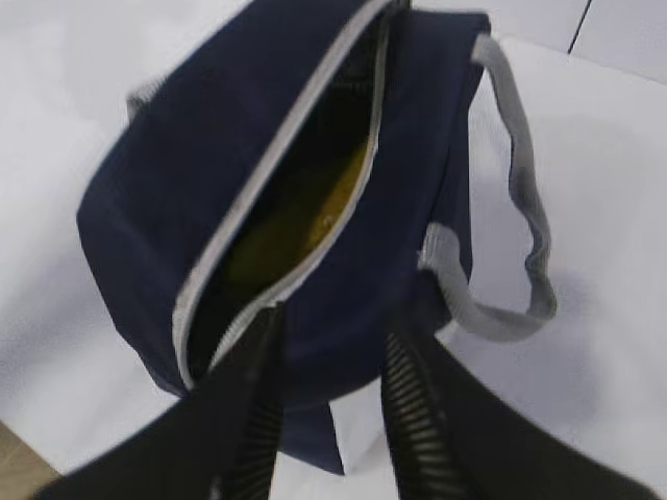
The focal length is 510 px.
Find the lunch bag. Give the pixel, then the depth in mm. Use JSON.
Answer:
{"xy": [156, 177], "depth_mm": 201}

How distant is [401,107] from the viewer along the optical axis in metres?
0.228

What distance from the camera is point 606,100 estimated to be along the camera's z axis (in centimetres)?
50.3

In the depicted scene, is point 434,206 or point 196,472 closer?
point 196,472

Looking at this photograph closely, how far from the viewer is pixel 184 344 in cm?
19.7

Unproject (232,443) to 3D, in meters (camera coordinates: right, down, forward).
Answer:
(-0.014, 0.028, 0.068)

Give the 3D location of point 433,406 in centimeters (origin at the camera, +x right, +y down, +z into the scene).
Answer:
(1.5, 2.7, 7.7)

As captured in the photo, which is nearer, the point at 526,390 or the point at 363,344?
the point at 363,344

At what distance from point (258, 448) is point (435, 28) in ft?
0.725

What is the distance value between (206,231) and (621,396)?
0.290 metres

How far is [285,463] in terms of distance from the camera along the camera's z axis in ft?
1.039

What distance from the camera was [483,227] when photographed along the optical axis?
1.374ft

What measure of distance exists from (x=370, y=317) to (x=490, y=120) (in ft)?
1.246

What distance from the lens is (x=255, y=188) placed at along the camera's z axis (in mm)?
210

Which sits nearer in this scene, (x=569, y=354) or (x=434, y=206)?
(x=434, y=206)

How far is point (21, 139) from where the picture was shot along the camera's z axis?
49.5 centimetres

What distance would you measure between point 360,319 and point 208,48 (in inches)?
5.79

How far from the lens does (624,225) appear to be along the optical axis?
1.358ft
